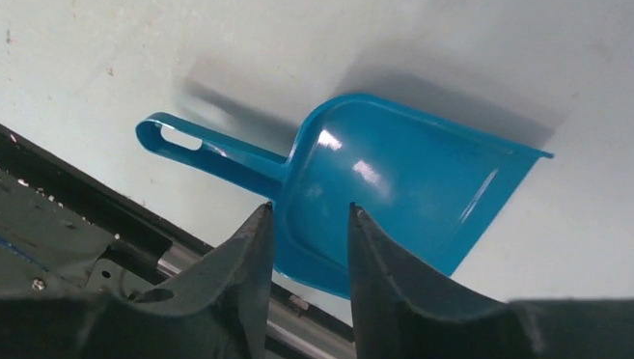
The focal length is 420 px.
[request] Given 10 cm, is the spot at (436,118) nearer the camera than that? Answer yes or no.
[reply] No
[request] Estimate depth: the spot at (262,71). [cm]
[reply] About 20.4 cm.
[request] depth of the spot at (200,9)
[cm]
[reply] Roughly 19.4 cm from the viewpoint.
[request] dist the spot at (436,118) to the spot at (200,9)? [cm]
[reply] It's about 12.3 cm.
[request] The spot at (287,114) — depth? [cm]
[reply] It's roughly 21.3 cm from the lens.
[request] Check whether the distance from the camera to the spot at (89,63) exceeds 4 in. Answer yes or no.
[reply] Yes
